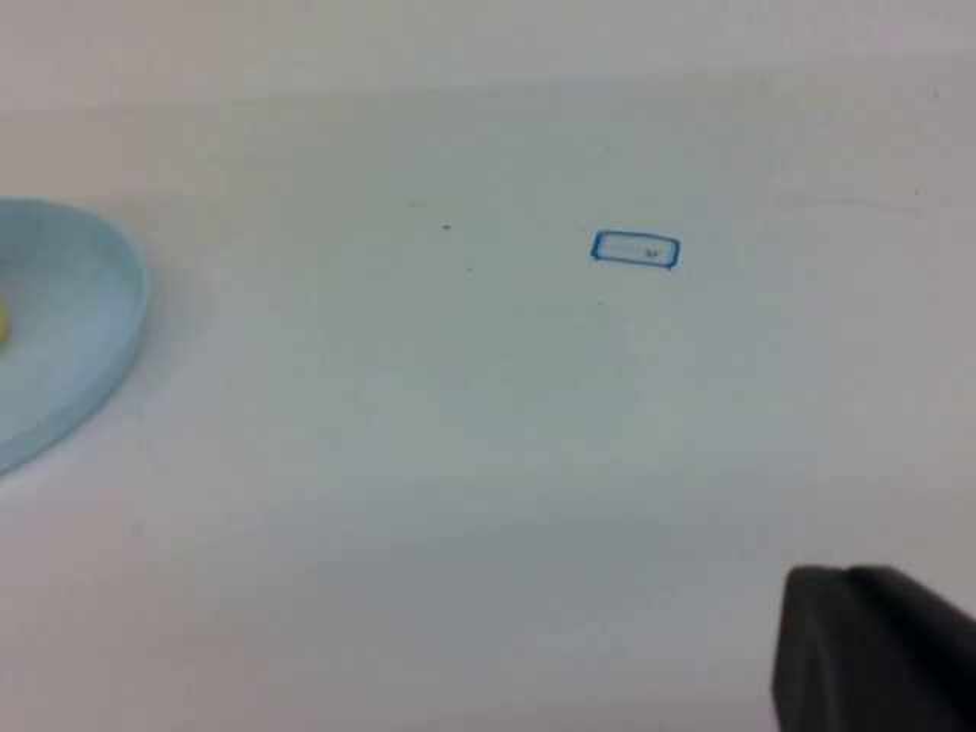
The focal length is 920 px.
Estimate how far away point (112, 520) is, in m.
0.289
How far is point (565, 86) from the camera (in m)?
0.492
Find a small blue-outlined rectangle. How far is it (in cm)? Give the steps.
Position in the image: (636, 250)
Endpoints: (593, 242), (679, 254)
Size in pixels = √((679 - 593)² + (254 - 242)²) = 87 px
True size ≈ 3.6 cm
Distance from the camera = focal length × true size / size in pixels = 920 × 3.6 / 87 = 38.1 cm
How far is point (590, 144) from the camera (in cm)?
45.0
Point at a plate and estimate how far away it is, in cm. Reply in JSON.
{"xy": [83, 330], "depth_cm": 35.5}
